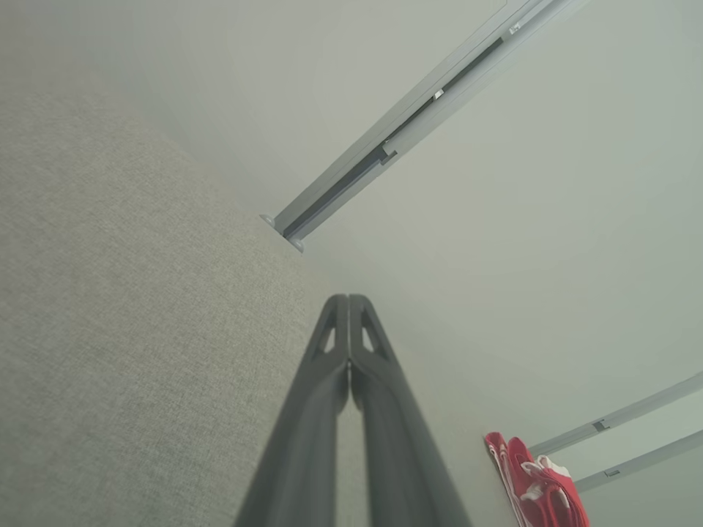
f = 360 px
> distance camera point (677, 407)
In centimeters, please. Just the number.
96
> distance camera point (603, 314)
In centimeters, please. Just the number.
84
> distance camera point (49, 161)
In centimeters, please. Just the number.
22
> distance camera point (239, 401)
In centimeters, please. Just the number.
22
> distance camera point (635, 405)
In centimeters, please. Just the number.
98
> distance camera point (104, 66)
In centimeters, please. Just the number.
59
